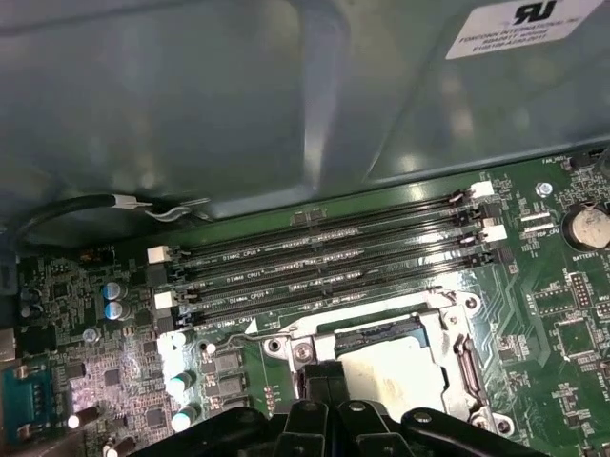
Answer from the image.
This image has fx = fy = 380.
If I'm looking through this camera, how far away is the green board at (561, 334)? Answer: 6.9 inches.
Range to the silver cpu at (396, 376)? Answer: 6.4 inches.
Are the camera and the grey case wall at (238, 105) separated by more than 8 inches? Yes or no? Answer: No.
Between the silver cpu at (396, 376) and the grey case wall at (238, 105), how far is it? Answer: 5.1 inches.
